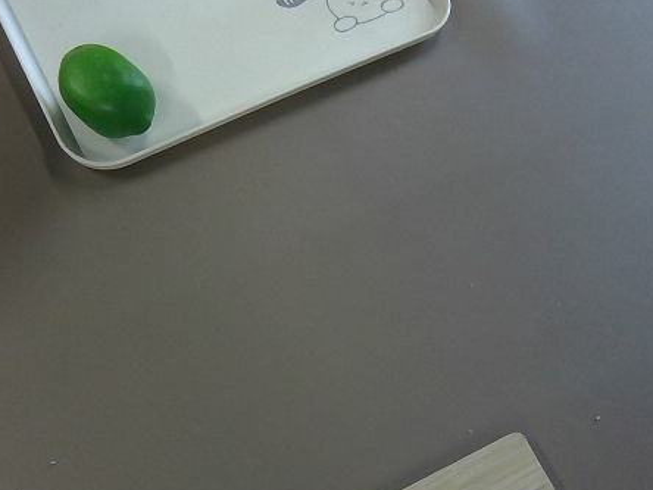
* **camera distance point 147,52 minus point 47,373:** 7.0 centimeters
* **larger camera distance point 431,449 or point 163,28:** Point 163,28
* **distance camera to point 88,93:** 39.0 centimeters
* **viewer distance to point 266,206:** 43.9 centimeters
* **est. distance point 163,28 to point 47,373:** 23.9 centimeters
